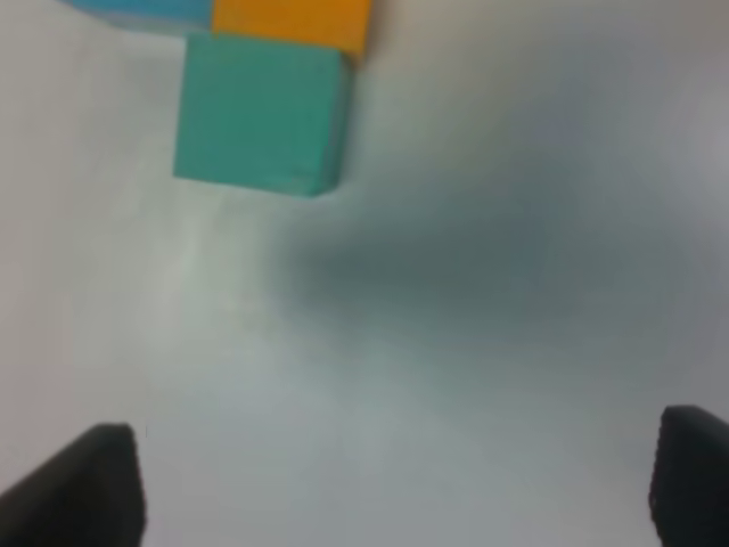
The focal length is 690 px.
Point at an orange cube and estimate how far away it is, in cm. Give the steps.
Position in the image: (289, 24)
Edge pixels: (212, 29), (367, 29)
Apparent span = 367 - 212 = 155 px
Physical span ≈ 3.9 cm
Distance = focal length * physical span / apparent span = 690 * 3.9 / 155 = 17.4 cm
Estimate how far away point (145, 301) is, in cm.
22.5
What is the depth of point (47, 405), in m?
0.231
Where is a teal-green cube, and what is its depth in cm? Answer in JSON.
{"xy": [260, 112], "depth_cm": 17.8}
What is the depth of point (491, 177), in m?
0.218
